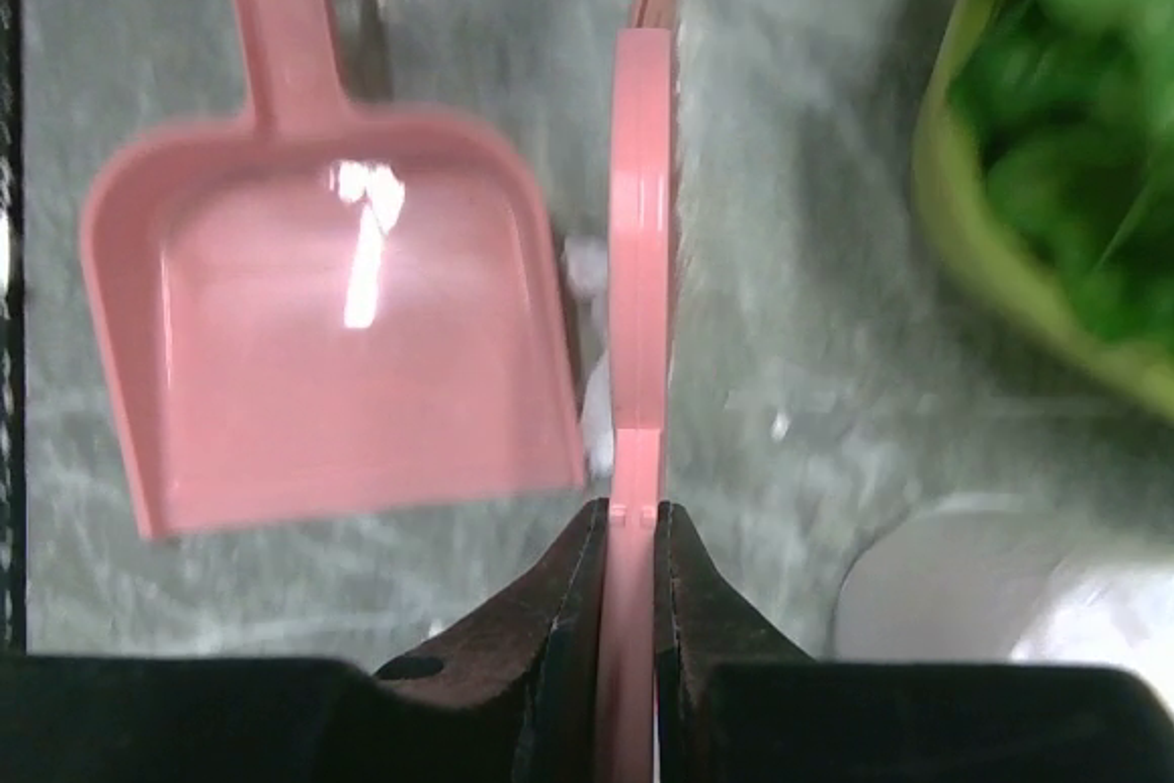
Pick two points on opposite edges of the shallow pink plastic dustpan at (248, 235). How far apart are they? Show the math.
True size ≈ 13.7 cm
Edge pixels: (84, 257), (542, 196)
Size in the image = √((542 − 84)² + (257 − 196)²) = 462 px
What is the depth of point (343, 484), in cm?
27.2
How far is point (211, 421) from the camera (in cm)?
26.6
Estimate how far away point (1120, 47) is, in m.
0.156
